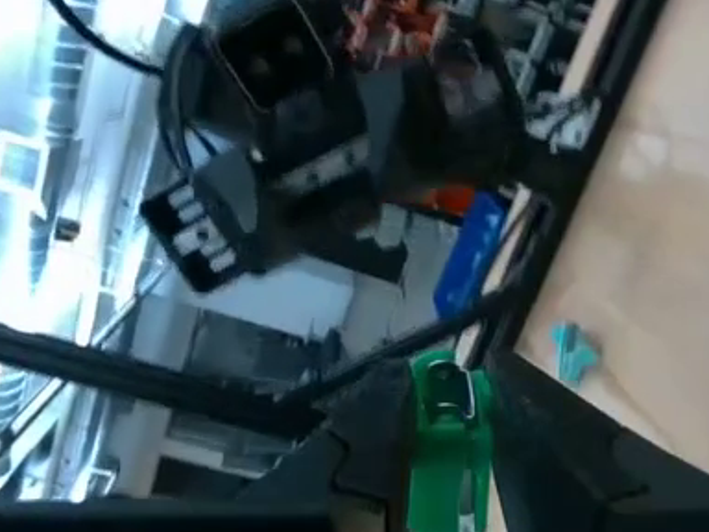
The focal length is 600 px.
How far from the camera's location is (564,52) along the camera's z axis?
2209mm

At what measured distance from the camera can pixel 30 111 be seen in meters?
4.106

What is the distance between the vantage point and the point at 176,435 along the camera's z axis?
5.116m

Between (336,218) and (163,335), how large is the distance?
16.783ft

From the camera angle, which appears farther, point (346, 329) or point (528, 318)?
point (346, 329)

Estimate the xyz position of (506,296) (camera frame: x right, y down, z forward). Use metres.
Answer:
(0.171, 0.034, 0.659)

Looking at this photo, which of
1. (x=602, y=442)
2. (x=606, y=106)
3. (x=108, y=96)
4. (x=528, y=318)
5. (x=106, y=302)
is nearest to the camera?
(x=602, y=442)

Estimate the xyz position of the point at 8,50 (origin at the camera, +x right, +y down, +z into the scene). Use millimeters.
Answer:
(-2175, -1354, 3863)

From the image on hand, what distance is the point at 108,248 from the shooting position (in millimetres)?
4728

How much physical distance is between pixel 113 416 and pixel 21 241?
1615 mm

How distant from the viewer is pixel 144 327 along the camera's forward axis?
16.720 ft

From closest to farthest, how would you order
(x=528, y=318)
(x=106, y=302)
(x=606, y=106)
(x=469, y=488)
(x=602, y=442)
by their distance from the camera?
1. (x=602, y=442)
2. (x=469, y=488)
3. (x=606, y=106)
4. (x=528, y=318)
5. (x=106, y=302)

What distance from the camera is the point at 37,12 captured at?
13.123 feet

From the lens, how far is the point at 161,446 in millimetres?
5049

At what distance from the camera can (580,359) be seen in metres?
0.505

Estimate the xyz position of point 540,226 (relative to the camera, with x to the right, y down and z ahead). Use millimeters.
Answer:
(209, -45, 662)

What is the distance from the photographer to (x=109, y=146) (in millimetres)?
4483

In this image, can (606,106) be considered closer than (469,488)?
No

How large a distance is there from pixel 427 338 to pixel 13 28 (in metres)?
4.204

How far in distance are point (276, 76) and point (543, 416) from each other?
0.249 metres

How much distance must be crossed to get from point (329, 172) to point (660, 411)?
0.293 m

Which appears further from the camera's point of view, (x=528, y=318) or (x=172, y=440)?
(x=172, y=440)

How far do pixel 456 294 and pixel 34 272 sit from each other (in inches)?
130.53
